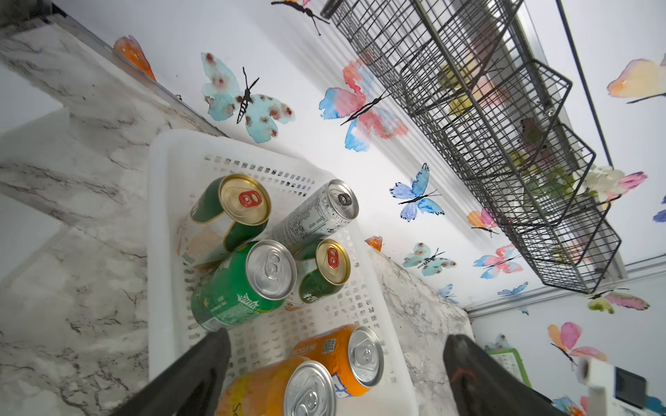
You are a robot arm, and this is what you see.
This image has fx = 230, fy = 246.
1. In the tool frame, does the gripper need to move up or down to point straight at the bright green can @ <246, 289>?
down
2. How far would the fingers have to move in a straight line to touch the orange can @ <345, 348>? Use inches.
approx. 6.6 inches
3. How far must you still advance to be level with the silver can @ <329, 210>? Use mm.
approx. 183 millimeters
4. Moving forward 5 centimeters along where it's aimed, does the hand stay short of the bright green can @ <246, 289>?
yes
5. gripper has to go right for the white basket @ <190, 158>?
no
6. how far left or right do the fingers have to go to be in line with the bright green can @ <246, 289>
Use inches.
3.0 inches left
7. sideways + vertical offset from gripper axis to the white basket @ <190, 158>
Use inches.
5.9 inches left / 1.0 inches up
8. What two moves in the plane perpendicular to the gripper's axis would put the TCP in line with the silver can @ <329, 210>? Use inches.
0.3 inches left / 1.3 inches down
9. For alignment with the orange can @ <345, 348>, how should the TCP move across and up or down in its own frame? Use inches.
0.4 inches right / 5.5 inches down
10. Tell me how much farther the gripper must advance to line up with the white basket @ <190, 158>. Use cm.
approx. 17.8 centimeters
